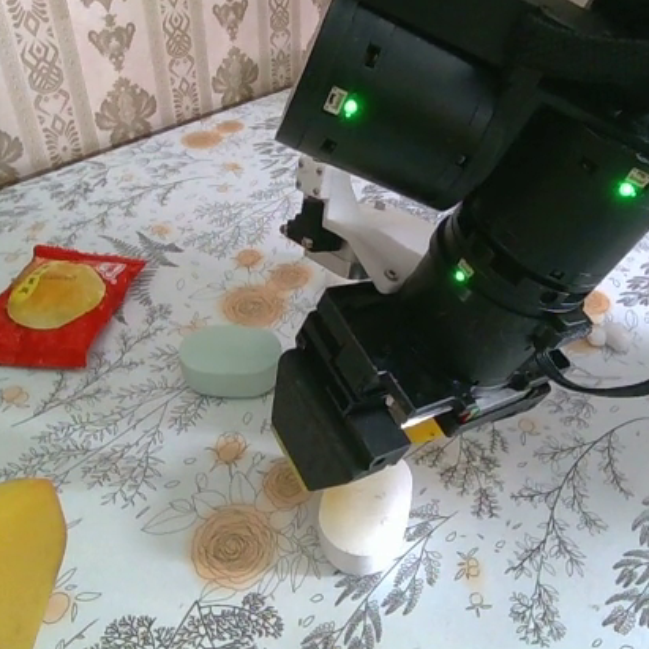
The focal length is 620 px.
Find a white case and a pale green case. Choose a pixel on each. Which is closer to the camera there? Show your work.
White case: pixel (365, 515), depth ≈ 27.4 cm
Pale green case: pixel (229, 363), depth ≈ 34.8 cm
Depths: 27.4 < 34.8
Answer: white case
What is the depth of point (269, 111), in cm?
69.2
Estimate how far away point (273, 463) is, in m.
0.33
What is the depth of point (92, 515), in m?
0.30
